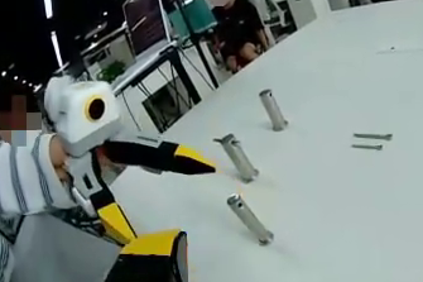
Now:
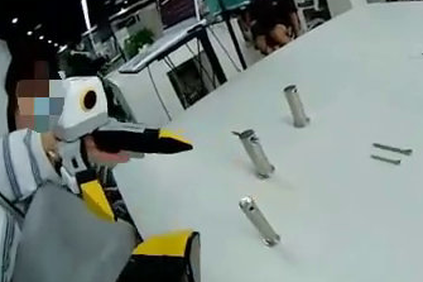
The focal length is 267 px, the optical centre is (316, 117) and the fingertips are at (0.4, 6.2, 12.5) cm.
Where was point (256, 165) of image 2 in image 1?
[240, 170]
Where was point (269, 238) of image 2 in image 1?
[262, 237]
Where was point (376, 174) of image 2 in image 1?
[358, 163]
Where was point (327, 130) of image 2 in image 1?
[307, 129]
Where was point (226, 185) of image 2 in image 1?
[212, 190]
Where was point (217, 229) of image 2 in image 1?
[208, 230]
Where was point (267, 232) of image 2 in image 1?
[258, 230]
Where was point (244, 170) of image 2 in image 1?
[228, 176]
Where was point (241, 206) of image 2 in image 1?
[230, 204]
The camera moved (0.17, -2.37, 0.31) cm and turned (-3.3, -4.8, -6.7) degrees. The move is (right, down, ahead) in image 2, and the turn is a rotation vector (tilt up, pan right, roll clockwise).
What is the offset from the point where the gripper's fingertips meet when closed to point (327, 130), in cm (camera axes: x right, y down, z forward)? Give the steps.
Match in image 1: (307, 129)
Lens distortion: small
Corrected for the turn = (307, 129) rotated by (3.3, 4.8, 6.7) degrees = (329, 114)
Parallax in y = 114 - 130 = -16 px
Pixels from centre = 114 - 117 = -3 px
Depth = (focal length × move down - pixels from centre × move ahead) / parallax = (267 × (-2.37) - (-3) × 0.31) / (-16) = (-632.79 - (-0.93)) / (-16) = -631.86 / (-16) = 39.5 cm
Right of the camera = (x - centre x) × depth / focal length = (327 - 316) × 39.5 / 267 = 1.6 cm
Down from the camera = (y - centre y) × depth / focal length = (130 - 117) × 39.5 / 267 = 1.9 cm
From the fingertips = (right, down, depth) - fingertips = (1.6, 1.9, 39.5) - (0.4, 6.2, 12.5) = (1.2, -4.3, 27.0) cm
Between the fingers? no
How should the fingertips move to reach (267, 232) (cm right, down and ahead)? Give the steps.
Match in image 1: (258, 230)
Lens distortion: large, but it mostly cancels out here
Corrected for the turn = (258, 230) rotated by (3.3, 4.8, 6.7) degrees = (271, 205)
Parallax in y = 205 - 232 = -27 px
Pixels from centre = 205 - 117 = 88 px
Depth = (focal length × move down - pixels from centre × move ahead) / parallax = (267 × (-2.37) - 88 × 0.31) / (-27) = (-632.79 - 27.28) / (-27) = -660.07 / (-27) = 24.4 cm
Right of the camera ≈ -4.9 cm
Down from the camera ≈ 11.3 cm
From the fingertips = (right, down, depth) - fingertips = (-4.9, 11.3, 24.4) - (0.4, 6.2, 12.5) = (-5.3, 5.1, 11.9) cm
Between the fingers? no
